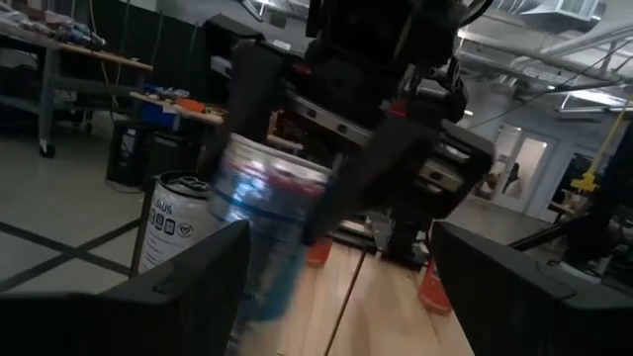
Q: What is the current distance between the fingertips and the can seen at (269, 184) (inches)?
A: About 1.4 in
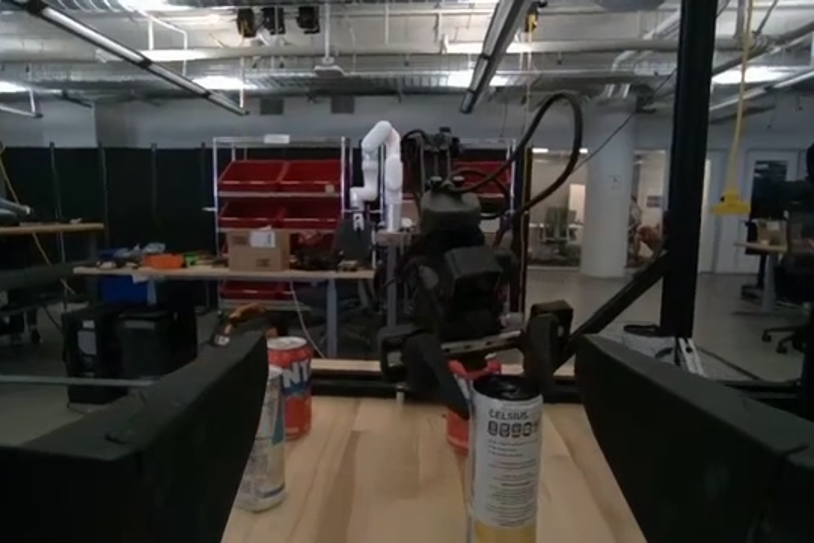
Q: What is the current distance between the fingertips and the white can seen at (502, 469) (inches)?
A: About 12.0 in
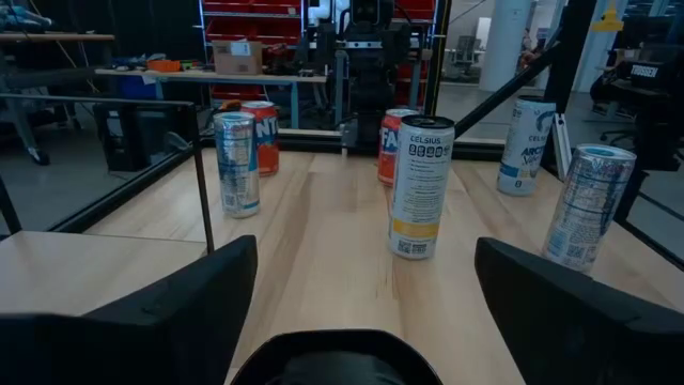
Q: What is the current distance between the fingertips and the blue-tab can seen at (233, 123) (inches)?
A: About 14.9 in
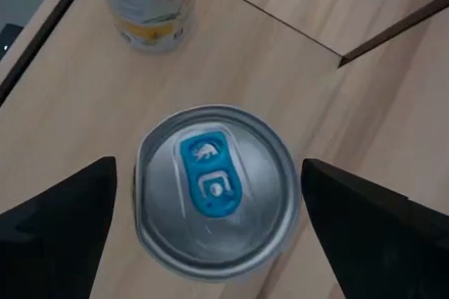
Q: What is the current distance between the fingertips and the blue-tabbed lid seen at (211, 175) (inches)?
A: About 0.5 in
